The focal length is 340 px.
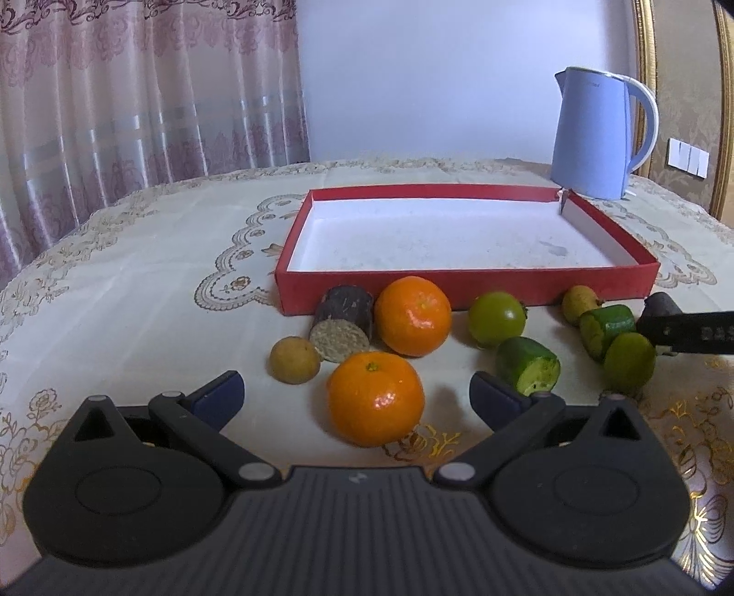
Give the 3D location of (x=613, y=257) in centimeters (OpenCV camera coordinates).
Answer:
(25.5, -3.3, 27.3)

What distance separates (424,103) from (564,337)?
110.5 centimetres

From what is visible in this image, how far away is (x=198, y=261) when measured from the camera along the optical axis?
12.22 inches

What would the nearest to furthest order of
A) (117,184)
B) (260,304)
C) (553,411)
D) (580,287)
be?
(553,411), (580,287), (260,304), (117,184)

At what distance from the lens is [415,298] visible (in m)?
0.182

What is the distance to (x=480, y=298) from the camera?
0.192m

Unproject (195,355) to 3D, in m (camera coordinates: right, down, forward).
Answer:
(-0.103, 0.041, 0.197)

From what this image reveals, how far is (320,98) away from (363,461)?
133.7 centimetres

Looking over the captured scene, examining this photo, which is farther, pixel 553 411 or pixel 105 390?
pixel 105 390

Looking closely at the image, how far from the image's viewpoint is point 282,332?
8.45 inches

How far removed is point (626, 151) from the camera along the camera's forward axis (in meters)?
0.420

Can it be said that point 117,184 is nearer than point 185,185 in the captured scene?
No

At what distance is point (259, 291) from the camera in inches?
10.14

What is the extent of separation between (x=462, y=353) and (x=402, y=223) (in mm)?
192

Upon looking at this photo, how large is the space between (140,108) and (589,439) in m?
1.008

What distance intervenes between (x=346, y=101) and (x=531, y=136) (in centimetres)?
68.4

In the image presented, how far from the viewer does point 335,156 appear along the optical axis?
1.284 m

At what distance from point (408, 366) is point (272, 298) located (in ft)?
0.452

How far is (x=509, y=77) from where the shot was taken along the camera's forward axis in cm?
89.2

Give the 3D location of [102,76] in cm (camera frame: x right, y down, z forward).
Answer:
(-64.4, -53.9, 54.4)

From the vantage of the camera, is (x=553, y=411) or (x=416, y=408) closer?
(x=553, y=411)

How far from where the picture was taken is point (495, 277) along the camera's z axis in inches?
8.06

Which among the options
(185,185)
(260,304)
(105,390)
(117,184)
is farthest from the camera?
(117,184)
